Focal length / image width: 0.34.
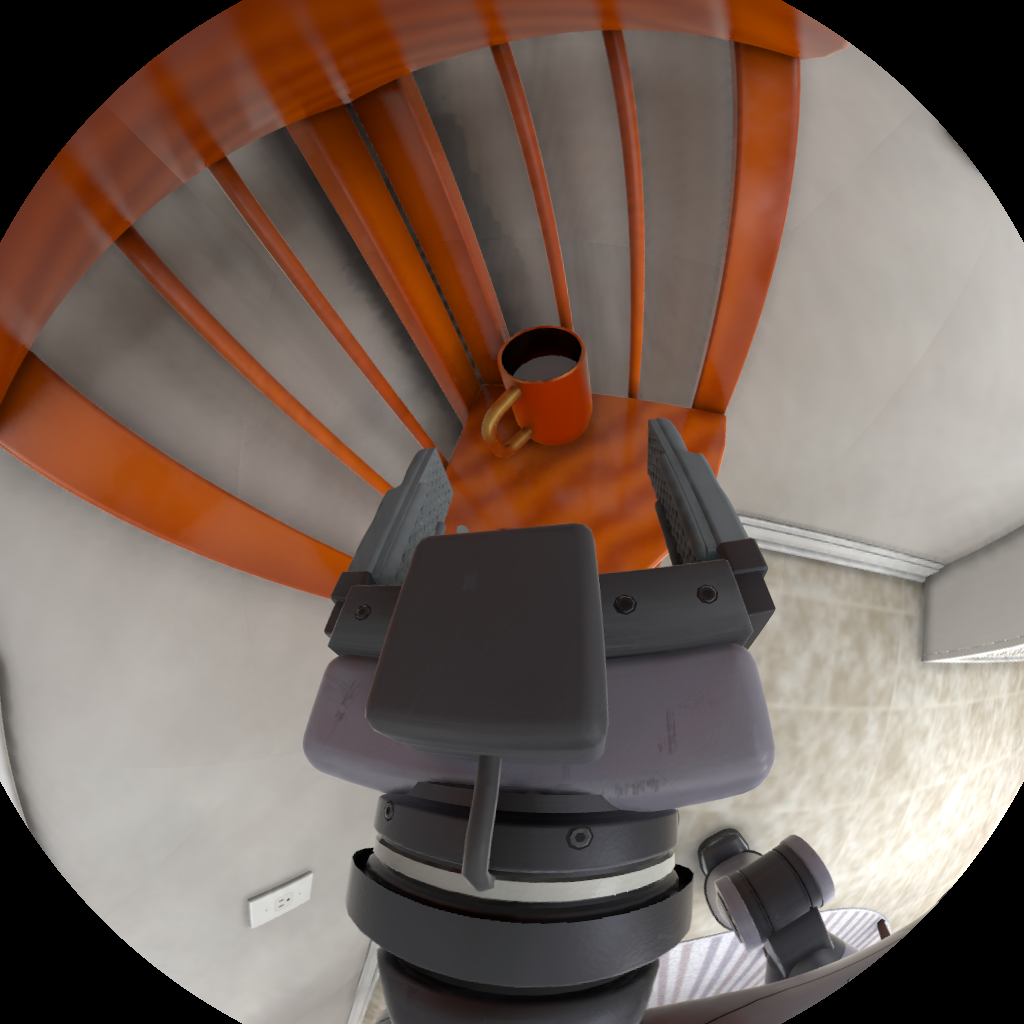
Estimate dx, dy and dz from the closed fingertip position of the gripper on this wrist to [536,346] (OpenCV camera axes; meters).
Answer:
(0.007, -0.117, 0.120)

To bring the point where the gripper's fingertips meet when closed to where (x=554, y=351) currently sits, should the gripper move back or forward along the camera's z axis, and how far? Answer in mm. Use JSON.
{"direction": "forward", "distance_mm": 124}

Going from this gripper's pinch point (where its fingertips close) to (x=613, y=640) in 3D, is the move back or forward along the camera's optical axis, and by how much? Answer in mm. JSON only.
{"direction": "back", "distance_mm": 95}

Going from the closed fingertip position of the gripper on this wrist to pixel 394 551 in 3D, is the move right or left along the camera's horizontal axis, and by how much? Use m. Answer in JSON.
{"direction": "left", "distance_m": 0.053}

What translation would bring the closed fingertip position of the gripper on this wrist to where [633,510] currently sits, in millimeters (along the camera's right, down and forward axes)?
(84, 24, 114)

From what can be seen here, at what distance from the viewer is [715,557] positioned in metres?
0.083

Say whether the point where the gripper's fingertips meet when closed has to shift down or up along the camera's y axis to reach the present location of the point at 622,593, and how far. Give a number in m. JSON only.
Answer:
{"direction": "down", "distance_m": 0.042}

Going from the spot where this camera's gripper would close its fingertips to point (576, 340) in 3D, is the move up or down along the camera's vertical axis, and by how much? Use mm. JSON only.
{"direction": "up", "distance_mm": 109}

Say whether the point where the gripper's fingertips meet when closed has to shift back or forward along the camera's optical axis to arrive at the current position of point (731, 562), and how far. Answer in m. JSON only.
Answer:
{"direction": "back", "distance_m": 0.080}

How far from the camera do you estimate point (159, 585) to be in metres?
0.125

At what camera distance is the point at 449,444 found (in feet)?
1.395

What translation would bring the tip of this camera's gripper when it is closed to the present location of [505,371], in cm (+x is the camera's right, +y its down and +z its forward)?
(-1.9, -7.9, 8.8)

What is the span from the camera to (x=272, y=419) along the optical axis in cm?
19.1

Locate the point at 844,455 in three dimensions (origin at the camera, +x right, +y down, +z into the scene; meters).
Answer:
(0.430, -0.073, 0.301)

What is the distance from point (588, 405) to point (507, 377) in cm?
7.7

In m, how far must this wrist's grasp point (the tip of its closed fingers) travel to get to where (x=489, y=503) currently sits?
0.152

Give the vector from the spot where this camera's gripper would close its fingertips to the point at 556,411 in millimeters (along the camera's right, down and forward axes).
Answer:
(20, -53, 104)

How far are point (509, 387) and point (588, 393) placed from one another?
6.7cm

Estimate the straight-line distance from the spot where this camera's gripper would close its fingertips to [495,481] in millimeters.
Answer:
157

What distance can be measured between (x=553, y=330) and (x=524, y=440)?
0.097 metres
